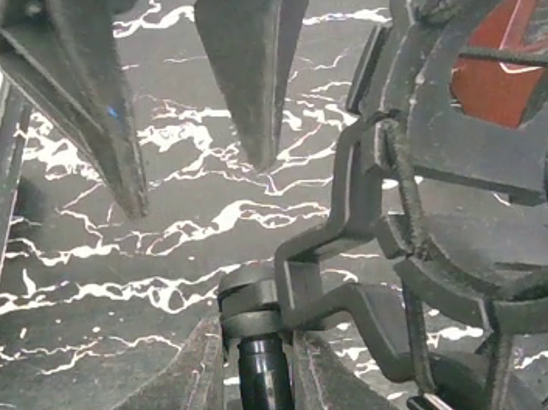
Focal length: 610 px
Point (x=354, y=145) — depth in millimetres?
114 millimeters

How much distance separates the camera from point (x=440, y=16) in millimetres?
104 millimeters

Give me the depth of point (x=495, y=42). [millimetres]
450 millimeters

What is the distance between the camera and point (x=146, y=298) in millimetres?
443 millimeters

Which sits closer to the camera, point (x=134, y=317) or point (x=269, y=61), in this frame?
point (x=269, y=61)

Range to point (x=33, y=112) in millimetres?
537 millimeters

